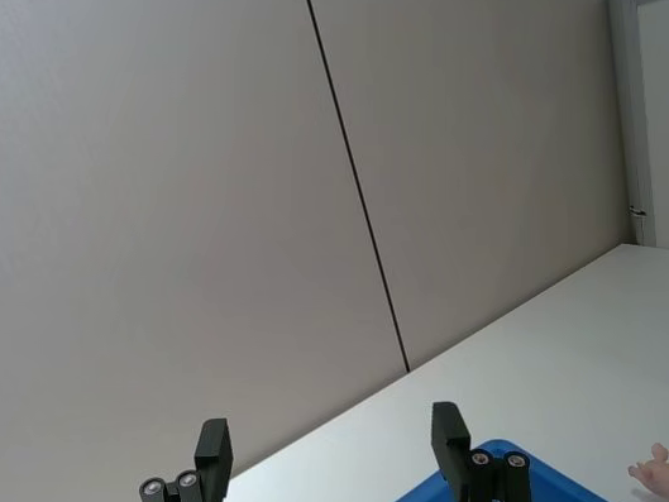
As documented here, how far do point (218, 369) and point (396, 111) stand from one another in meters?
0.333

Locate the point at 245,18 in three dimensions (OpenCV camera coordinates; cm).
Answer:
(-8.3, -21.6, 46.2)

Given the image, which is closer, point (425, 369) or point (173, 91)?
point (173, 91)

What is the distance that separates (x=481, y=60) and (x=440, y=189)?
160 mm

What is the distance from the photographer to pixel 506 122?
0.629 meters

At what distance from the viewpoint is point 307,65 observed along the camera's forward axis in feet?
1.632

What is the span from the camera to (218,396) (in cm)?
48.8

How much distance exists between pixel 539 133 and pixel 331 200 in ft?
1.036

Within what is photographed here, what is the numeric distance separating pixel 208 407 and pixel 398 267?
26.0 cm

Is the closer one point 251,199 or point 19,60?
point 19,60

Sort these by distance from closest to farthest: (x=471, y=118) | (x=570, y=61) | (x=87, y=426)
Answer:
(x=87, y=426) < (x=471, y=118) < (x=570, y=61)

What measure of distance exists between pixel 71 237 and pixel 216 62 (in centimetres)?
20.2

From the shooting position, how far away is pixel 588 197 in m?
0.724

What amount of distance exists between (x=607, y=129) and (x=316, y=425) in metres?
0.573

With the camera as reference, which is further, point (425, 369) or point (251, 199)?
point (425, 369)

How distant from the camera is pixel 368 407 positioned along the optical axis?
548 mm

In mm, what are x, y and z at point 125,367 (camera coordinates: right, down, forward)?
(-189, 105, 440)

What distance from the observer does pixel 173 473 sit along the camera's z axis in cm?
47.1

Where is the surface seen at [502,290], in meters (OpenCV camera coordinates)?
(0.223, 0.053, 0.670)

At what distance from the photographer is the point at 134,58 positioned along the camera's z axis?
1.374 feet

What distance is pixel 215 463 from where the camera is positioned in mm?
154

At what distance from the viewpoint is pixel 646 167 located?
700 millimetres

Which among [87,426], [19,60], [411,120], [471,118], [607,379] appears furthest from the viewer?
[471,118]
